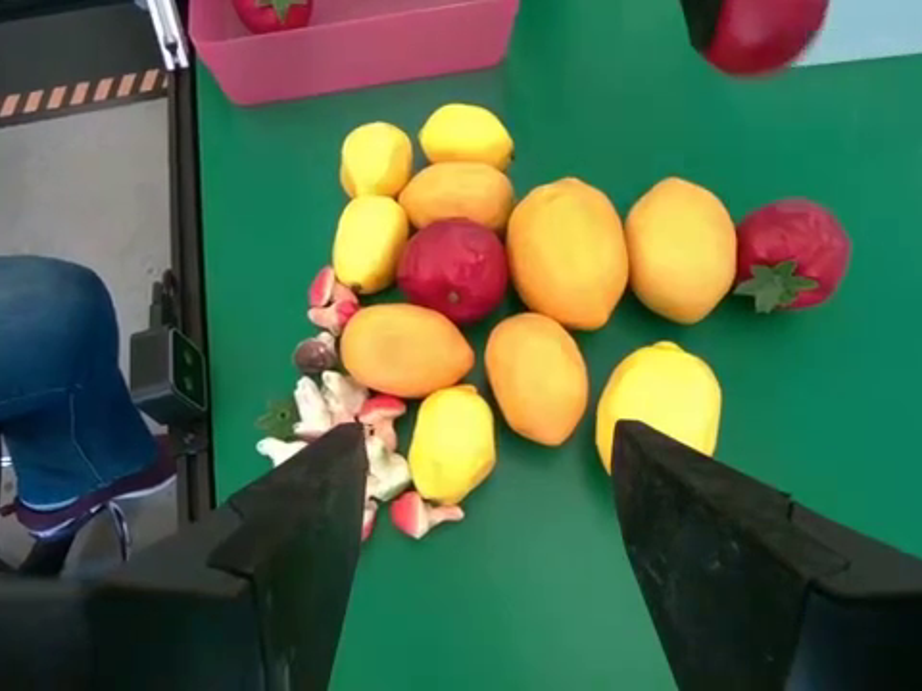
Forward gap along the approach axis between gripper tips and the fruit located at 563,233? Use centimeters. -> 28.4 cm
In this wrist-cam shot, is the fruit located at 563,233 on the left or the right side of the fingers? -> right
